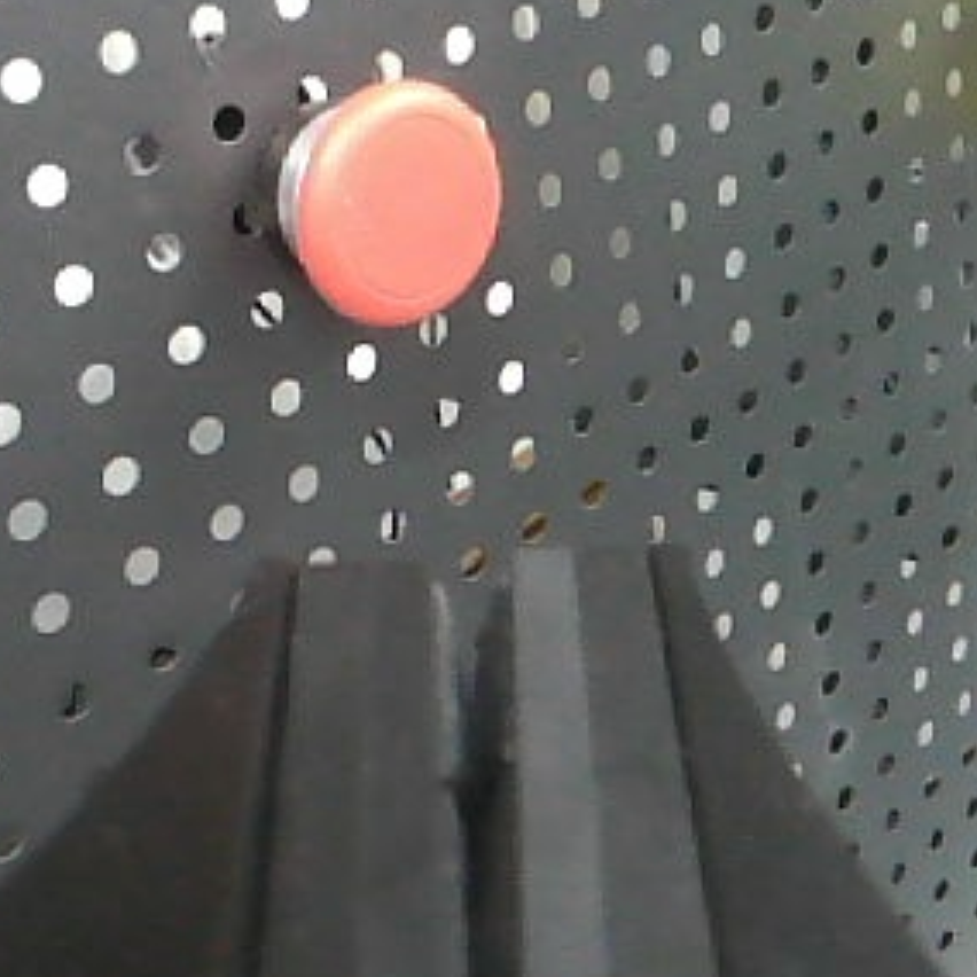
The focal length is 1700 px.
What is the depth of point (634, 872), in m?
0.081
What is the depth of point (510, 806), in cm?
8.6
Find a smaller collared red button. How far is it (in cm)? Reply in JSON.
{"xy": [393, 201], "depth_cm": 25.5}
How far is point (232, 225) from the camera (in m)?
0.276
